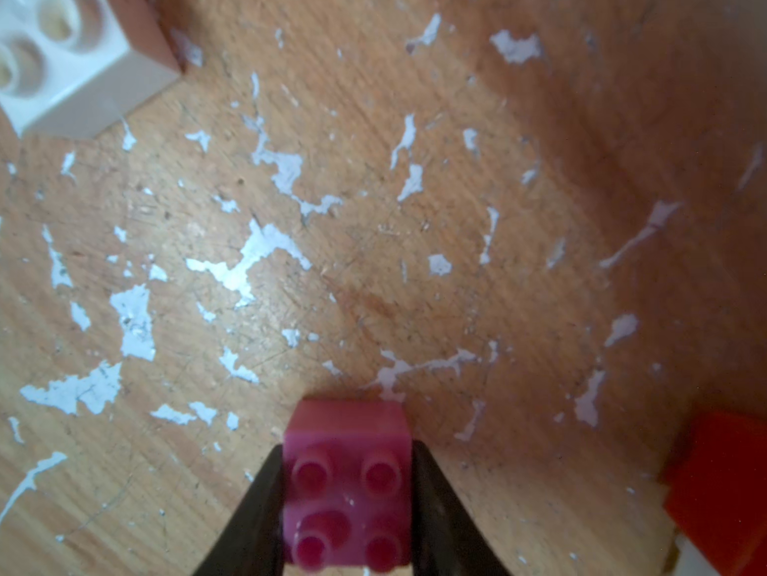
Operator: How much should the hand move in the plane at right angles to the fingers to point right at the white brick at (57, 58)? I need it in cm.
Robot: left by 7, up by 9
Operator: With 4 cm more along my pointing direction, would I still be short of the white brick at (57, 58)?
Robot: No
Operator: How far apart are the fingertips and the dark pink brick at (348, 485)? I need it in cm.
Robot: 1
